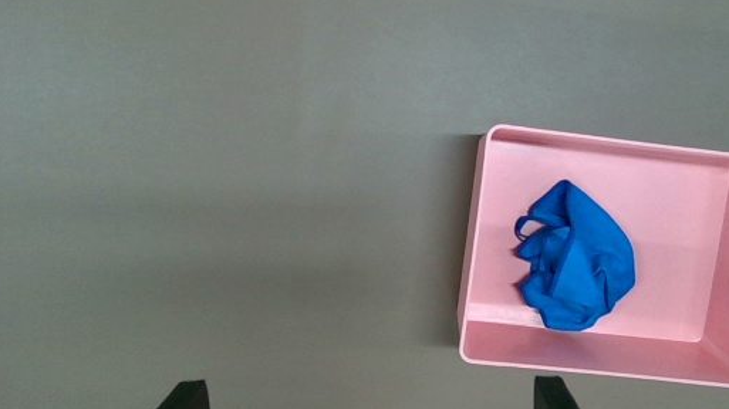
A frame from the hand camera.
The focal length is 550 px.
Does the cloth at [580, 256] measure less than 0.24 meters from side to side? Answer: yes
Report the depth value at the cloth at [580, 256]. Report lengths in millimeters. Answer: about 599 millimeters
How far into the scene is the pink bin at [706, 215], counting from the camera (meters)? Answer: about 0.647 meters
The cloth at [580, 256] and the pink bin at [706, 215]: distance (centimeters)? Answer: about 17.8 centimeters
